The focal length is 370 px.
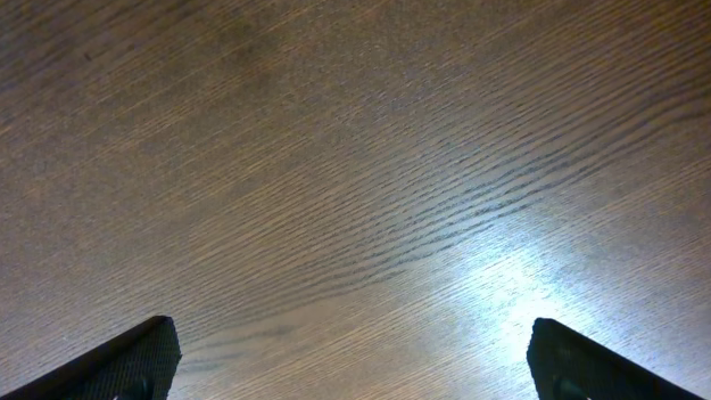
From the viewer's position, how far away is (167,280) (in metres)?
0.206

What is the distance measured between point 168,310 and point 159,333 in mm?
144

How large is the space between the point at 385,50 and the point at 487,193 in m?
0.096

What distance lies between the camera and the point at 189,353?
0.222 m

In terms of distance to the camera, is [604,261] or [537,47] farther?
[604,261]

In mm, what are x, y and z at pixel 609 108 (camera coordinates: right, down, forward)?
(139, -50, 203)

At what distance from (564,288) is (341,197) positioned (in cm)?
15.5

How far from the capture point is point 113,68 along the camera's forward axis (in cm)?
17.2

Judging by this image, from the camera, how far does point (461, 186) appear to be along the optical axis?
207 mm

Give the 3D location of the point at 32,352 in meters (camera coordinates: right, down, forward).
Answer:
(-0.189, 0.089, 0.211)

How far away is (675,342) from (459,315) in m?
0.160

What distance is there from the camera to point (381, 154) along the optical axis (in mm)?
197

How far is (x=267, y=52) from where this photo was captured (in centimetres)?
17.7

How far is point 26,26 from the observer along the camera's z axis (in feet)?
0.536

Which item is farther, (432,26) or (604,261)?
(604,261)

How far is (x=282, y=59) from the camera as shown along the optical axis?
0.586 ft

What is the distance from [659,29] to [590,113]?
0.051 metres

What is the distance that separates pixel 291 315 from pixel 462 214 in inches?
4.59

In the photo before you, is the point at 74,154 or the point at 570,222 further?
the point at 570,222

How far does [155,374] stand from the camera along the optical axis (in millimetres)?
84

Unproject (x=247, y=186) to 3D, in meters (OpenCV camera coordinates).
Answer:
(-0.057, -0.007, 0.195)
